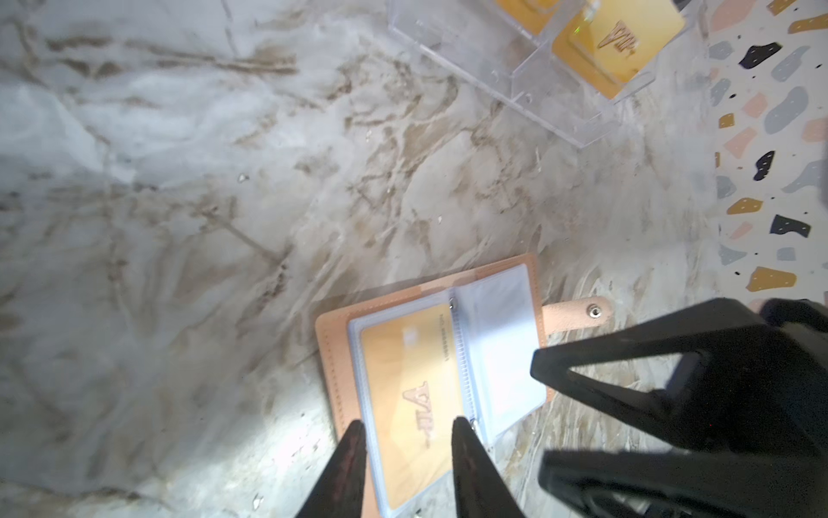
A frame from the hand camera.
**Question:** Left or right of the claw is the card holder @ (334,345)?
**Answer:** Left

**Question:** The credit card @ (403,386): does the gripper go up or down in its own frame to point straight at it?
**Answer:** Down

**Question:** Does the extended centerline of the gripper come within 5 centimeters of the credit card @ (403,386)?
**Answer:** Yes

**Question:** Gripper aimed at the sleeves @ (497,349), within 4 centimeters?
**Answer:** No

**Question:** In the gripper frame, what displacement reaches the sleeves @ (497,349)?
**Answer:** Right 5.6 centimeters, down 3.8 centimeters, forward 8.1 centimeters

